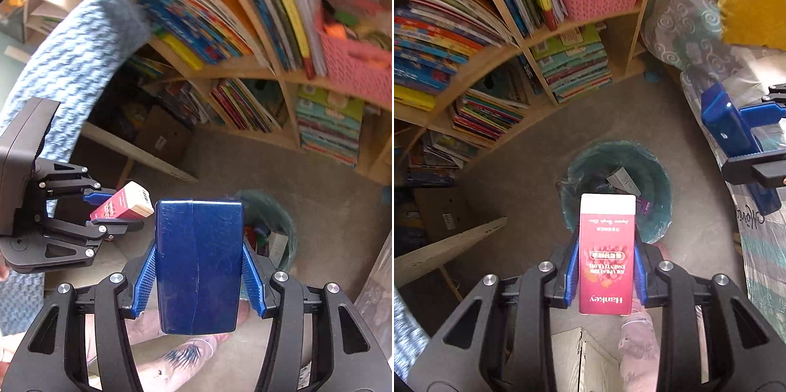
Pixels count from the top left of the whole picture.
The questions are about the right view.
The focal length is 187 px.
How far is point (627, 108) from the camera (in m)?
0.65
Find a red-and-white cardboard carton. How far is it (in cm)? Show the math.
Position in the image: (606, 259)
Opposite edges: (579, 253), (634, 254)
Apparent size = sqrt((634 - 579)^2 + (254 - 253)^2) = 55 px
Actual size: about 2.8 cm
Depth = focal length * actual size / apparent size = 187 * 2.8 / 55 = 9.5 cm
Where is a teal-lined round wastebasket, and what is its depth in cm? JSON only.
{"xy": [653, 169], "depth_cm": 42.1}
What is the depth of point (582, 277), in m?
0.09
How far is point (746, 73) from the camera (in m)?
0.25
